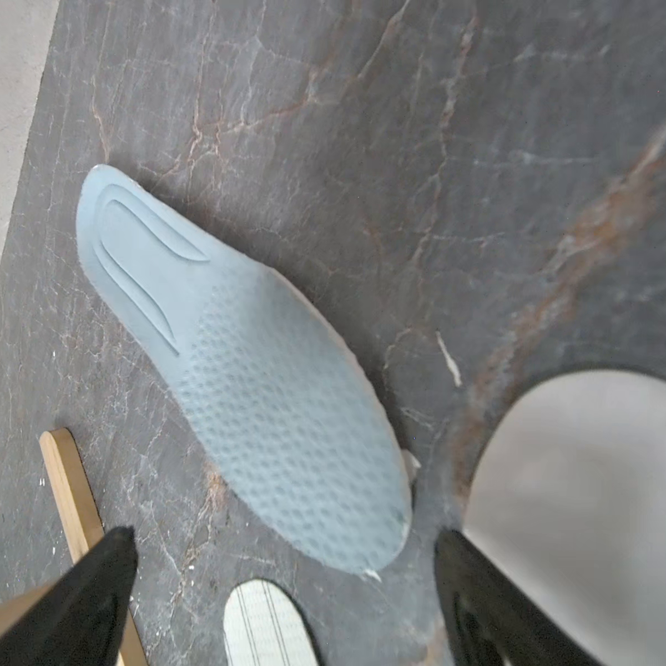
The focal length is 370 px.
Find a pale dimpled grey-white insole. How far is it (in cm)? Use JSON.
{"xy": [333, 477], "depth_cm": 12.9}
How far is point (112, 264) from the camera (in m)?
0.217
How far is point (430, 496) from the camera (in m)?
0.113
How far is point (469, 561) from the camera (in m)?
0.079
